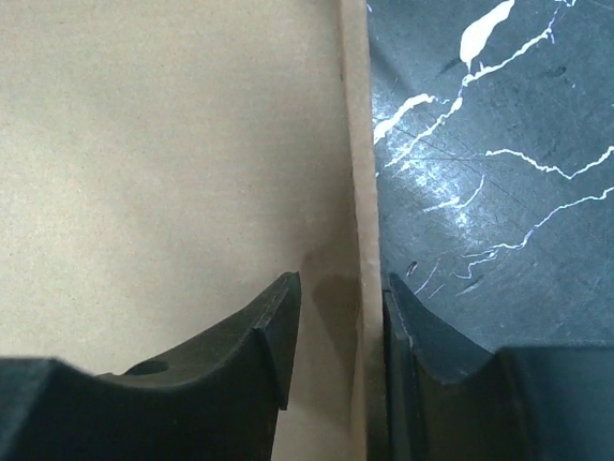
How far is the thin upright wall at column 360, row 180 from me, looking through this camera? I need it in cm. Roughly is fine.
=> 16 cm.
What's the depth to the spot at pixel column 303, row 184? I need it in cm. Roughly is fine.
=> 16 cm.
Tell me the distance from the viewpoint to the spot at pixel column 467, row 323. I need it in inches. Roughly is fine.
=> 7 in.
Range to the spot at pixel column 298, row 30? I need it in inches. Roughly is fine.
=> 6 in.
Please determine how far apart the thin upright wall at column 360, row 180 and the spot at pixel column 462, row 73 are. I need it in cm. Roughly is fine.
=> 5 cm.
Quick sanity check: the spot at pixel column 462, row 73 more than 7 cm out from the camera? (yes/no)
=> Yes.
